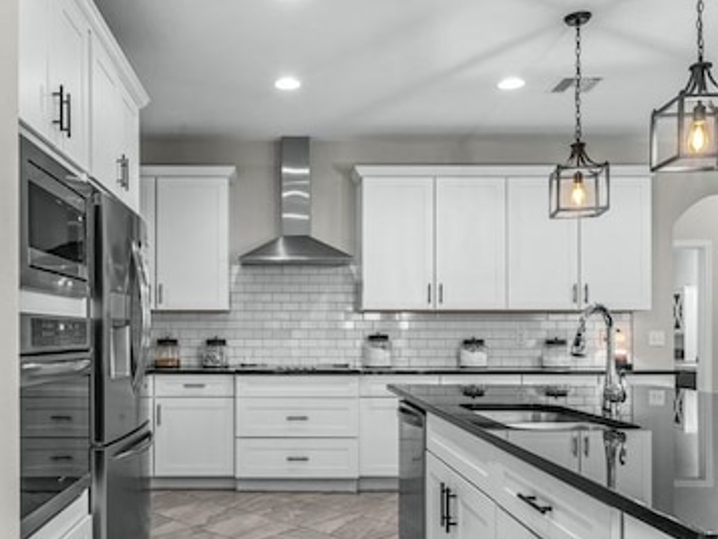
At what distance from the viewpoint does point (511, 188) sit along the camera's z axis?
17.9 feet

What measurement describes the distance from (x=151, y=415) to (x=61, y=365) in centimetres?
266

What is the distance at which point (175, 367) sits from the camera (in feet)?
16.9

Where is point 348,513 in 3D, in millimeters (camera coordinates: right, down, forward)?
(-68, 1580, 4273)

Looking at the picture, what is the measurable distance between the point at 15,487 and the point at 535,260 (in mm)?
4395

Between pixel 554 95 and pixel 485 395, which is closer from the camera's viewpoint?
pixel 485 395

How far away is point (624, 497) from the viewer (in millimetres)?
1188

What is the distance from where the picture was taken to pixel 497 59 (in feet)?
13.4

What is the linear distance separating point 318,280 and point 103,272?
3034 millimetres

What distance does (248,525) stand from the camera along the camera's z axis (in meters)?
3.91

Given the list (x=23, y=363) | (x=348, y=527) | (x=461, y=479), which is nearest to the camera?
(x=23, y=363)

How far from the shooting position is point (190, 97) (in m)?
4.51

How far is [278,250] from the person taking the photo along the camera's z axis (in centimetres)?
520

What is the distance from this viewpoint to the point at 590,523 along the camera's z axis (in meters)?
1.35

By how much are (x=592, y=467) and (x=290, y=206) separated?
13.9 ft

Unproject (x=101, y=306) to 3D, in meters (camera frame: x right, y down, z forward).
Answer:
(-1.03, 0.15, 2.61)

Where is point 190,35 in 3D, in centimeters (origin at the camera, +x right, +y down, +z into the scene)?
(-89, -121, 357)

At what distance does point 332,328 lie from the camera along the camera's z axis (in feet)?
18.3

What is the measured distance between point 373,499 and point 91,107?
3.24 m

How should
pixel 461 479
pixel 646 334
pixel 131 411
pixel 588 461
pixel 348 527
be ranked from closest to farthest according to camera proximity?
1. pixel 588 461
2. pixel 461 479
3. pixel 131 411
4. pixel 348 527
5. pixel 646 334

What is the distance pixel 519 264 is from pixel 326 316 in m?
1.56

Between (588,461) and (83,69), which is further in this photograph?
(83,69)

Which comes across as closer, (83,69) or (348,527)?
(83,69)
